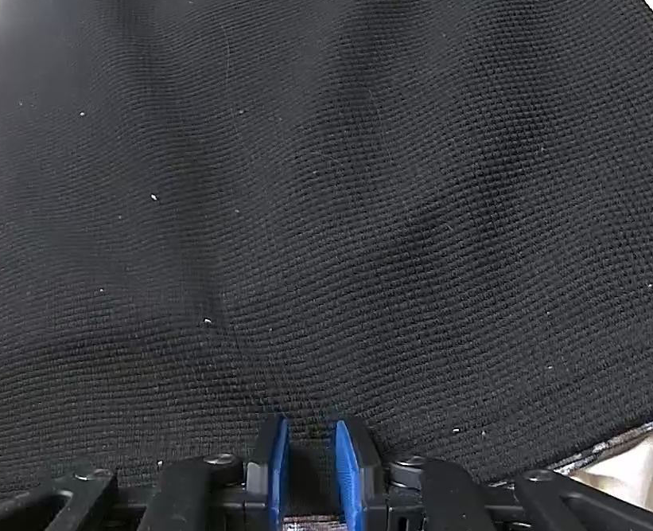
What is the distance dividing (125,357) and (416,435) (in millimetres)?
94

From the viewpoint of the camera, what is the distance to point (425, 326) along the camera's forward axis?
0.546 ft

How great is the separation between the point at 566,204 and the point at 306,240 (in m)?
0.081

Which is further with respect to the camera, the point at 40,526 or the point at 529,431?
the point at 529,431

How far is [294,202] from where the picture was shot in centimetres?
19.1

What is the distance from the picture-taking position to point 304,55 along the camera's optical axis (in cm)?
21.2

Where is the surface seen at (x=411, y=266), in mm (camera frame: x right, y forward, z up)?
(25, 172, 0)

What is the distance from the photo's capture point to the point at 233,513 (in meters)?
0.095

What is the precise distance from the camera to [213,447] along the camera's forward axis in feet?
0.501

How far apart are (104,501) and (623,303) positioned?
138 millimetres

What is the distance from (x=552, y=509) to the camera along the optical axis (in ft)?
0.257

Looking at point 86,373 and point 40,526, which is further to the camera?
point 86,373

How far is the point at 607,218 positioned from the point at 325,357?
0.304 feet

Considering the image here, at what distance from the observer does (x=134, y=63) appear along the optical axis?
0.235 m

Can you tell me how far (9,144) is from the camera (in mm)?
240

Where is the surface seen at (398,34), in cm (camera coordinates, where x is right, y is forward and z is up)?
(2.6, 20.4, 8.5)

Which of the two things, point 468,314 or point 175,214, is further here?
point 175,214
